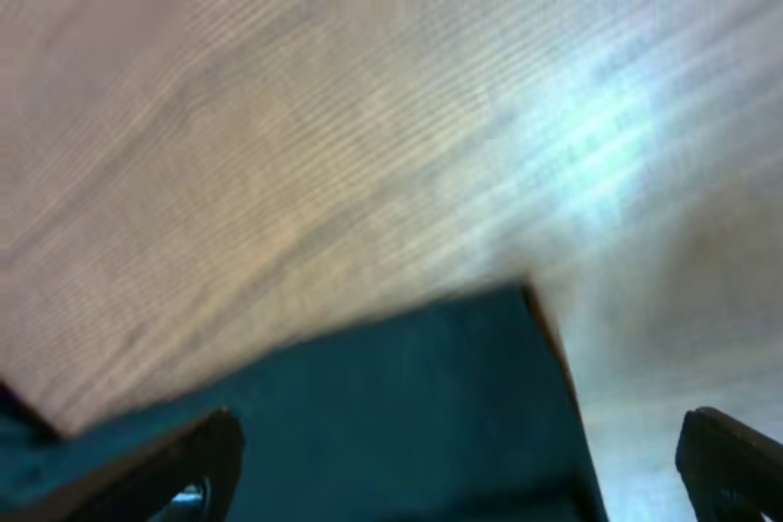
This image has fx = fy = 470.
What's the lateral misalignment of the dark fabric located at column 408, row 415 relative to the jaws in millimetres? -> 25 mm left
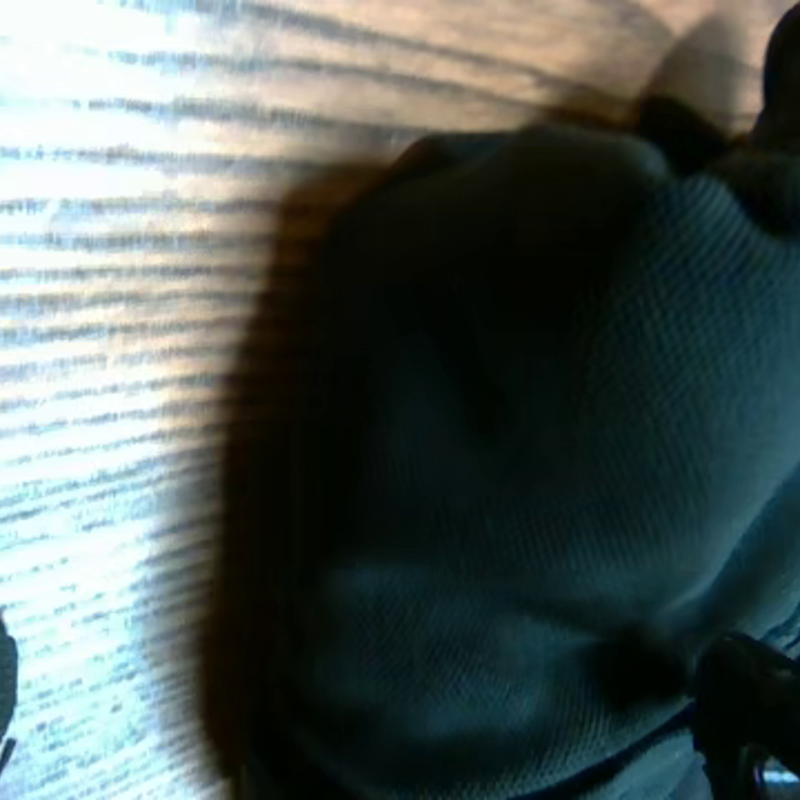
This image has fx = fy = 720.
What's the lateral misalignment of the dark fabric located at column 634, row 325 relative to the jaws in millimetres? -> 28 mm right
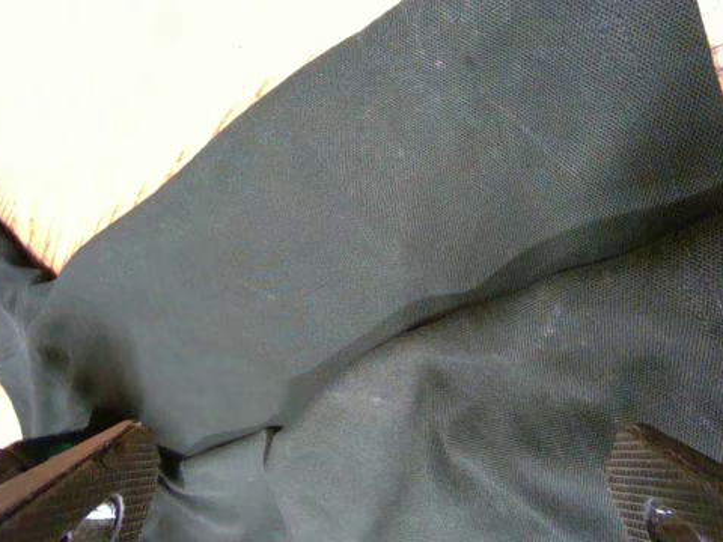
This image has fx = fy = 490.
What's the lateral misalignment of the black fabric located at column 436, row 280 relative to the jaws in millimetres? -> 19 mm right
